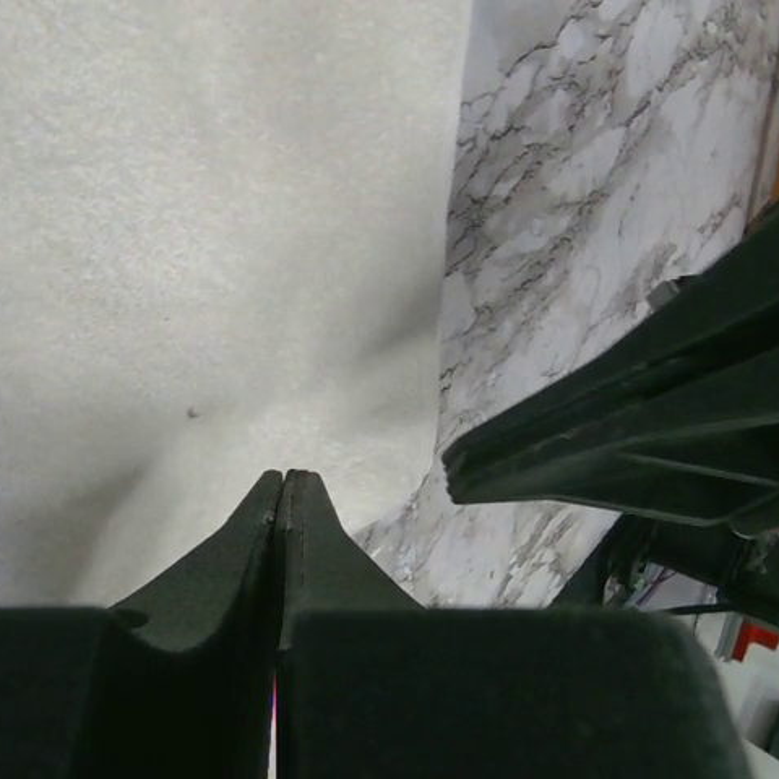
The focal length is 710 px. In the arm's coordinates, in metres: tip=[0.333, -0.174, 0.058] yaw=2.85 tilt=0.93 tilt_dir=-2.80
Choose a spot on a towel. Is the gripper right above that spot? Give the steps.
Towel: pixel (153, 171)
Going straight down, the gripper lands at: (189, 441)
Gap right in the picture ≈ -0.006 m
Gap up in the picture ≈ 0.063 m
Picture right, in the arm's axes = (cos(yaw), sin(yaw)) = (cos(2.85), sin(2.85)) = (-0.958, 0.287)
Picture up, in the arm's axes = (-sin(yaw), cos(yaw)) = (-0.287, -0.958)
Move = gap right × picture right + gap up × picture up = -0.006 × (-0.958, 0.287) + 0.063 × (-0.287, -0.958) = (-0.012, -0.062) m
Goal = tip + move = (0.333, -0.174) + (-0.012, -0.062) = (0.321, -0.236) m
Distance to move = √((-0.012)² + (-0.062)²) = 0.063 m
Lined up (within 0.02 m)? 0.063 ≥ 0.02, so no
